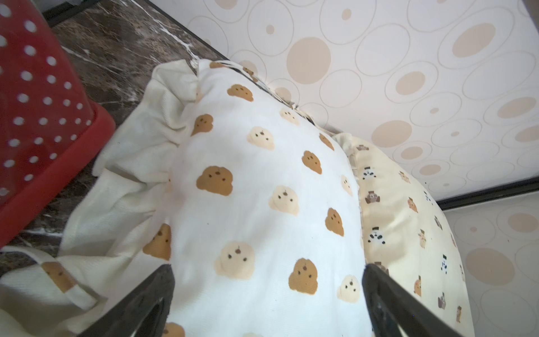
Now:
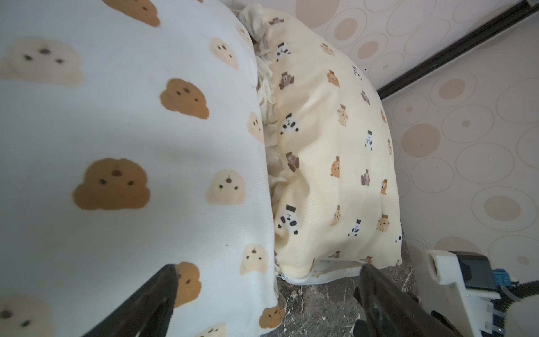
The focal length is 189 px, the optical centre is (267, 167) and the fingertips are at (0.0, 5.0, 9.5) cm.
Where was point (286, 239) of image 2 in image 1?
out of view
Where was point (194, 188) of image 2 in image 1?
[334, 285]
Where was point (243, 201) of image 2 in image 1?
[357, 301]
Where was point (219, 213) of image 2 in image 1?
[343, 307]
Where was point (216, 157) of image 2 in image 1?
[346, 265]
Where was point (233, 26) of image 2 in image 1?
[346, 161]
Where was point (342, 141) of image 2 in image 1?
[423, 262]
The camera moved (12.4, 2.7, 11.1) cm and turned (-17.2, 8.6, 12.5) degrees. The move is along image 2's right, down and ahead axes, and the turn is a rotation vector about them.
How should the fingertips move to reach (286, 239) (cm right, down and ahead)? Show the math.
Same point in image 1: out of view, so can't triangulate
Depth ≈ 22.5 cm
Right of the camera ≈ 2.3 cm
Down from the camera ≈ 8.0 cm
From the fingertips = (right, down, depth) - fingertips = (2.3, 8.0, 22.5) - (0.0, 5.0, 9.5) = (2.3, 3.0, 13.0) cm
Between the fingers? no
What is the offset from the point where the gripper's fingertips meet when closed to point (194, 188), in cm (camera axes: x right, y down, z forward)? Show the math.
Same point in image 1: (334, 285)
Lens distortion: small
Without the rotation = (334, 285) rotated by (17.2, -8.6, -12.5) degrees = (312, 203)
Parallax in x = 312 - 194 = 118 px
Pixels from centre = 312 - 267 = 45 px
Depth = (focal length · move right - pixels from centre · move ahead) / parallax = (189 · 12.4 - 45 · 11.1) / 118 = (2343.6 - 499.5) / 118 = 1844.1 / 118 = 15.6 cm
Right of the camera = (x - centre x) · depth / focal length = (194 - 267) · 15.6 / 189 = -6.0 cm
Down from the camera = (y - centre y) · depth / focal length = (188 - 167) · 15.6 / 189 = 1.7 cm
From the fingertips = (right, down, depth) - fingertips = (-6.0, 1.7, 15.6) - (0.0, 5.0, 9.5) = (-6.0, -3.3, 6.1) cm
Between the fingers? no
